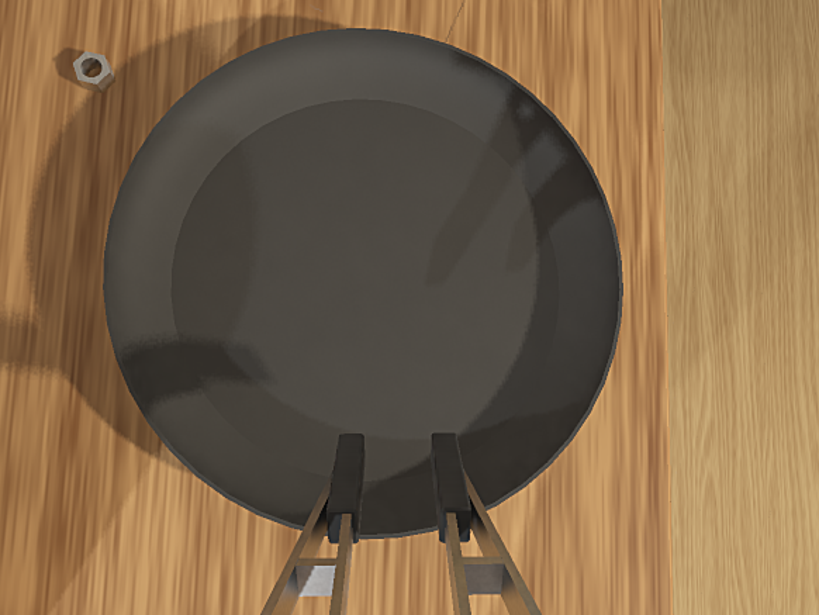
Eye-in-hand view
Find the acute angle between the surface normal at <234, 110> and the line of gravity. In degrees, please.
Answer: 35
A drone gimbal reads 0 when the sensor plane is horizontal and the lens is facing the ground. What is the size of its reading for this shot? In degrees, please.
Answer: 14
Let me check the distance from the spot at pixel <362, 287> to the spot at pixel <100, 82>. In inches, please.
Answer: 4
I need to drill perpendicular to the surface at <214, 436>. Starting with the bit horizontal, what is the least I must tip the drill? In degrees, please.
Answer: 59
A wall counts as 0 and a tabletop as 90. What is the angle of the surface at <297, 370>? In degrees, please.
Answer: 90
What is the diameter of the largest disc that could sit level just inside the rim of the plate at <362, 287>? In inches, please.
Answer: 6
